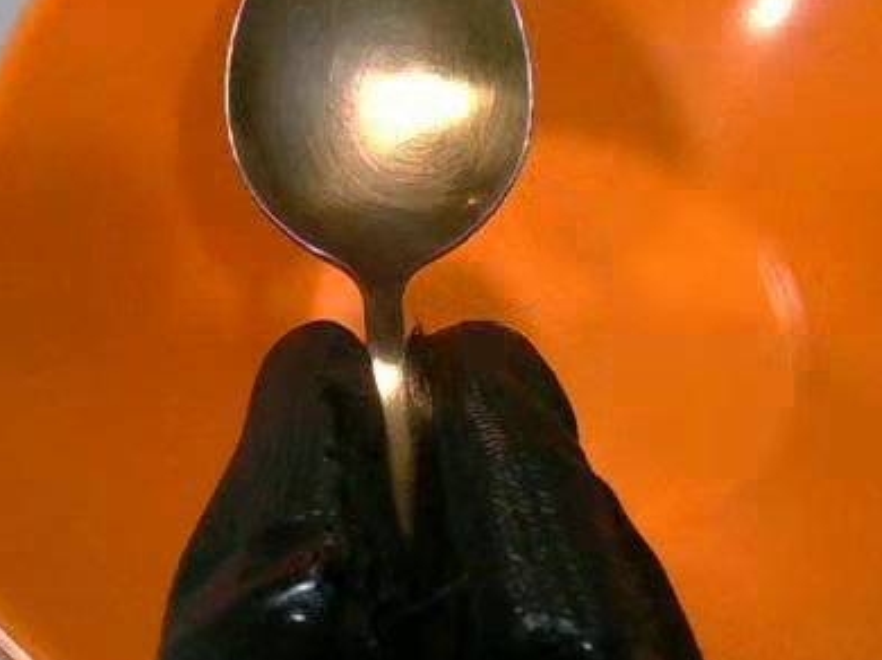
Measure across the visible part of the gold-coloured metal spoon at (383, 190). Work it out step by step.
Physical span ≈ 3.4 cm
Endpoints: (231, 144), (482, 221)
Span in the image = √((482 − 231)² + (221 − 144)²) = 263 px
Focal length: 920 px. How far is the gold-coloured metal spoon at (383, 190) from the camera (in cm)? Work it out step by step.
Depth = focal length × physical span / span in the image = 920 × 3.4 / 263 = 11.9 cm
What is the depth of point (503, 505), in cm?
6.6
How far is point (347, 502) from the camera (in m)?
0.07
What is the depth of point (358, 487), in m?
0.07
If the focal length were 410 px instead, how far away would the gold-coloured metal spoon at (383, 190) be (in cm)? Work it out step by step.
Depth = focal length × physical span / span in the image = 410 × 3.4 / 263 = 5.3 cm
